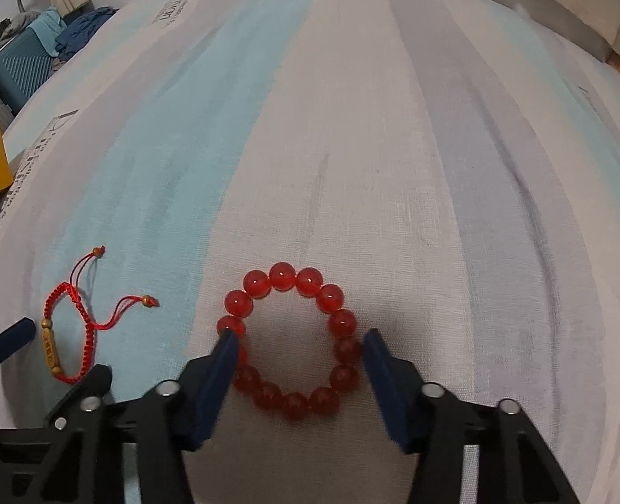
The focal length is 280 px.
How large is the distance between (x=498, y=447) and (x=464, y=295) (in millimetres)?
97

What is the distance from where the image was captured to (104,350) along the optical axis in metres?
0.12

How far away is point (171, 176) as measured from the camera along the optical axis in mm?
178

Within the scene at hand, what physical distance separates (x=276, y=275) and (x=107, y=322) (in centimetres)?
10.9

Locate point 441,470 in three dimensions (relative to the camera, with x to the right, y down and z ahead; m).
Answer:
(0.030, 0.048, 0.043)

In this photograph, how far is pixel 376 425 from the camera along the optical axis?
108mm

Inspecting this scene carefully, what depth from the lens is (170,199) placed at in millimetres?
169

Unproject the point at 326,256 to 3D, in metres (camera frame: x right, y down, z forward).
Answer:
(0.009, 0.002, 0.146)

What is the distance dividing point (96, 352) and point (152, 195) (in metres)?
0.11

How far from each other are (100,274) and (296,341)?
13.6cm

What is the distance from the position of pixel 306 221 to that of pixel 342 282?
41mm

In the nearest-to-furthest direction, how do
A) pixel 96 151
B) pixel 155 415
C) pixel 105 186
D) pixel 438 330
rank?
pixel 155 415
pixel 438 330
pixel 105 186
pixel 96 151

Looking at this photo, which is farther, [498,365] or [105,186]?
[105,186]

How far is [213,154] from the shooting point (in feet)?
0.61

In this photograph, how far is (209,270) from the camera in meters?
0.14

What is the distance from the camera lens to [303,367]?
0.397ft

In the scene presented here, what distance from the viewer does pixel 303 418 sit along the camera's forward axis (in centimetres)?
11.0

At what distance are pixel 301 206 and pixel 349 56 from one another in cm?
22.2

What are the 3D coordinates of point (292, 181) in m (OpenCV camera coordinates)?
(-0.011, -0.045, 0.170)

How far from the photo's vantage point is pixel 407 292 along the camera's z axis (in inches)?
5.35

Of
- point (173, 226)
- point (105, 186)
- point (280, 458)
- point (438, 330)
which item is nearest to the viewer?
point (280, 458)

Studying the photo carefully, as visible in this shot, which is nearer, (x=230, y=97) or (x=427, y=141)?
(x=427, y=141)

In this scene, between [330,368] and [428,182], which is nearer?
[330,368]
